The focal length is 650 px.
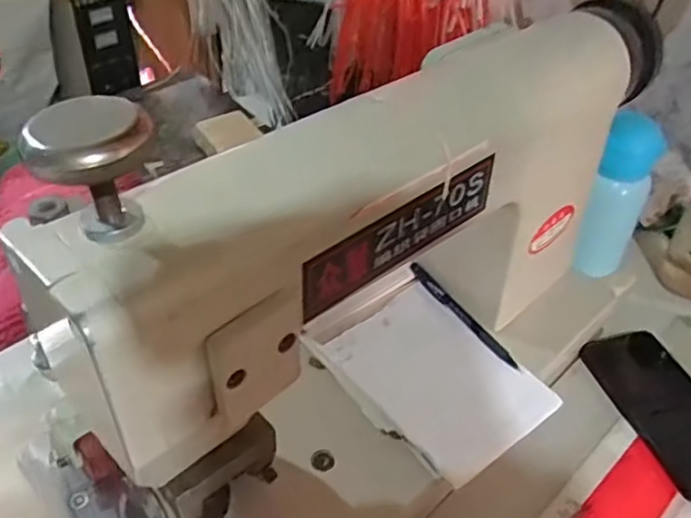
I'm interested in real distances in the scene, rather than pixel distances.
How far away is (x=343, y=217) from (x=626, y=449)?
37.3cm

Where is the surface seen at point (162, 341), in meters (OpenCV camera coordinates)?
(-0.080, 0.036, 0.282)

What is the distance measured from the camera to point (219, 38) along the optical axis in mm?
1717

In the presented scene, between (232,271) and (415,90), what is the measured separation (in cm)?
20.3

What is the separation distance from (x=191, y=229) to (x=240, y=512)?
0.24 metres

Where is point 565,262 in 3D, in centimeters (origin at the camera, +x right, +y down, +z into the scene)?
(20.4, 0.3, 60.0)

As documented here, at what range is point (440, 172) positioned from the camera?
1.253 feet

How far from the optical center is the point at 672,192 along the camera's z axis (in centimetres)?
82.3

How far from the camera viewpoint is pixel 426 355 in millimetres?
548

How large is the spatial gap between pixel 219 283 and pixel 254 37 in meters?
1.31

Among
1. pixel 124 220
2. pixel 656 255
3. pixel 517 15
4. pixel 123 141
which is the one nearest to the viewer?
pixel 123 141

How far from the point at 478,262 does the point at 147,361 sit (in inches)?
13.49

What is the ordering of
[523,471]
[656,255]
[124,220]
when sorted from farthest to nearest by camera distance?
[656,255] > [523,471] > [124,220]

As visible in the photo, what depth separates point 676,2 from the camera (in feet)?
2.90

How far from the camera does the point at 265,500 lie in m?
0.45

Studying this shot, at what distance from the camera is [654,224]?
2.528 ft

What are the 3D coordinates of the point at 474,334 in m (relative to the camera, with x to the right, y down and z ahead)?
(0.114, 0.066, 0.569)

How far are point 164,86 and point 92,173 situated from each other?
58.35 inches

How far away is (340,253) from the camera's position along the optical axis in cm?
35.0

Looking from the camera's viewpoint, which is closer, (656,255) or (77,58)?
(656,255)

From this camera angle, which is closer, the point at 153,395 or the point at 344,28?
the point at 153,395

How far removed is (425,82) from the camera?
0.45 meters

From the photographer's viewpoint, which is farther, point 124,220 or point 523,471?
point 523,471
